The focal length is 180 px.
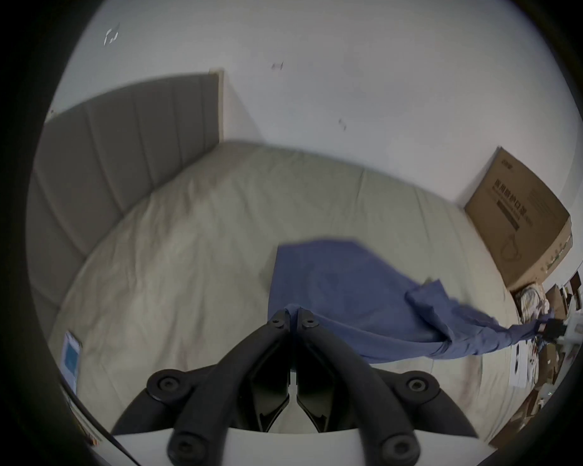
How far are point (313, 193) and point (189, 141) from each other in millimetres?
527

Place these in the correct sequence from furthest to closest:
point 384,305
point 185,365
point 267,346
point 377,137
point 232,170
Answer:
point 377,137 > point 232,170 > point 384,305 > point 185,365 > point 267,346

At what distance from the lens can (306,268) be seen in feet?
1.10

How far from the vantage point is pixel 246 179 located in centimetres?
54.4

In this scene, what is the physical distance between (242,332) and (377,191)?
2.089 feet

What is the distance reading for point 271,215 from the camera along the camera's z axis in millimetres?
437

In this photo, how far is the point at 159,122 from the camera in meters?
0.39

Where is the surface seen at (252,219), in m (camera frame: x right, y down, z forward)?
(-0.092, -0.031, 0.416)

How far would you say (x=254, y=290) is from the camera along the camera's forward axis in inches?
11.56

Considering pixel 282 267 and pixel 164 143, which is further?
pixel 164 143

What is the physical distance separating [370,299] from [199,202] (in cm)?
47.0

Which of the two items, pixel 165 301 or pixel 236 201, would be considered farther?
pixel 236 201

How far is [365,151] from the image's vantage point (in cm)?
75.1

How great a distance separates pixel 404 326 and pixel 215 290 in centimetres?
35.6

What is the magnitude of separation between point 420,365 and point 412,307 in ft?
0.41

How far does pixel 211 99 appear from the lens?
591 millimetres

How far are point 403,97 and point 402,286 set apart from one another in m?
0.77

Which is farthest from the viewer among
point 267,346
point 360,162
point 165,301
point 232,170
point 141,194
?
point 360,162

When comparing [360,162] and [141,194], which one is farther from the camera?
[360,162]

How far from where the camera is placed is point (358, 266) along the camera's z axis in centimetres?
35.2

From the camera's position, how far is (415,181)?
30.46 inches

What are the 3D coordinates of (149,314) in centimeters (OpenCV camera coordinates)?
(-24.4, 14.0, 22.0)

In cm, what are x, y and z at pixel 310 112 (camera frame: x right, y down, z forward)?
(8.3, -54.0, 68.1)
